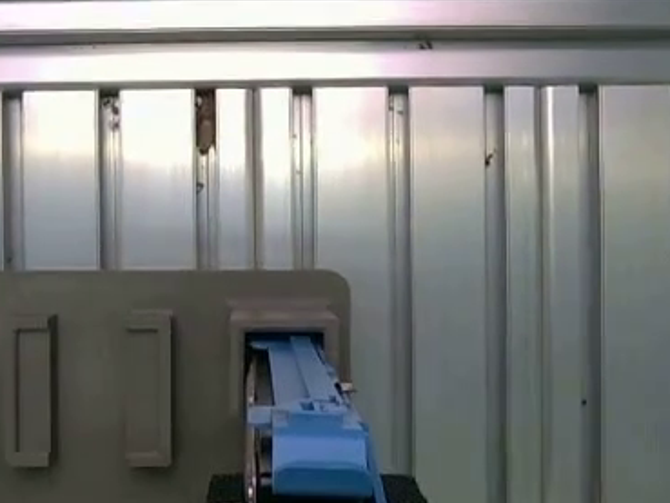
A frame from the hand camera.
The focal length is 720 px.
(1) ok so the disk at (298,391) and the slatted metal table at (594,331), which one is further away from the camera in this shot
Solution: the slatted metal table
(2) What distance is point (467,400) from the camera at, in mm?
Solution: roughly 310 millimetres
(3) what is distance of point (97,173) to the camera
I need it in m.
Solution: roughly 0.289 metres
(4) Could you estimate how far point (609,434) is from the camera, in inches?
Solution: roughly 12.5 inches
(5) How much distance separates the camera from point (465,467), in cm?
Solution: roughly 31.1 centimetres
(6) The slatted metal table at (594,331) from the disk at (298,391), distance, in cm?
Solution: roughly 18.5 centimetres
